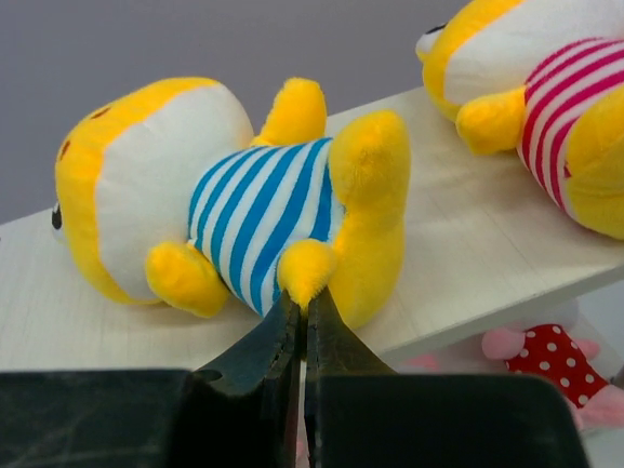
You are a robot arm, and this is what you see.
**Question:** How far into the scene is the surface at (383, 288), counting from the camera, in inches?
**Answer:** Roughly 6.4 in from the viewpoint.

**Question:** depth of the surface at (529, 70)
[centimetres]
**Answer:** About 20.9 cm from the camera.

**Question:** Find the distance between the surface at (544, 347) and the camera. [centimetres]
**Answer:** It's roughly 38.1 cm from the lens.

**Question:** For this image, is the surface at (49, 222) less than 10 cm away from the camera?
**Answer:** no

